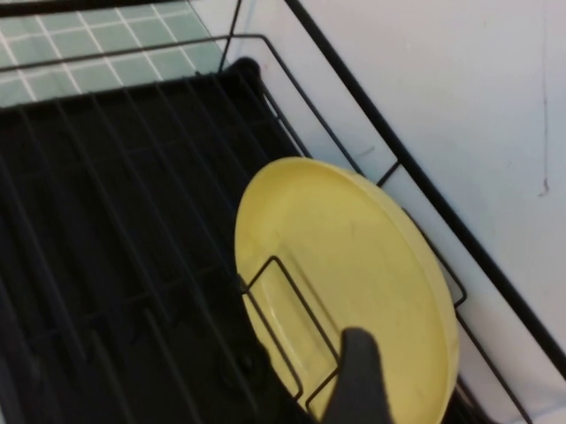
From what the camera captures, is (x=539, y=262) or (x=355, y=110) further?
(x=355, y=110)

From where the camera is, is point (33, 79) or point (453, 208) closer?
point (453, 208)

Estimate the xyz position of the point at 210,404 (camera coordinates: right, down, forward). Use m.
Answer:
(-0.045, 0.128, 0.370)

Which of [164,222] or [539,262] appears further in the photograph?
[164,222]

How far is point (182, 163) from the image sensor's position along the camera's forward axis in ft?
1.58

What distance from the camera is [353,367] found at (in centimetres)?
9.3

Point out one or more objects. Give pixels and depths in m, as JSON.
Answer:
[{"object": "rack", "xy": [106, 265], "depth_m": 0.405}]

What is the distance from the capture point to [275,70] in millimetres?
513

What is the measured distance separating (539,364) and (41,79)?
47.2cm

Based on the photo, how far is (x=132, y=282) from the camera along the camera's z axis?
403 mm

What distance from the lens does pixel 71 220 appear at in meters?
0.42

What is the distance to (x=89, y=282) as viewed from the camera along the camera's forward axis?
1.290ft

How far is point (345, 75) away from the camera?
42.4 centimetres

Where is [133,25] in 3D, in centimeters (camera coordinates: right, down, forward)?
(-15.3, -20.7, 57.5)

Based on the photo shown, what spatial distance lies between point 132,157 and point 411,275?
10.83 inches

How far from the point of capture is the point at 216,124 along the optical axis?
1.693ft

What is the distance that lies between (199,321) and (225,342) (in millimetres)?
25

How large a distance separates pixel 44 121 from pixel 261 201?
0.685 feet
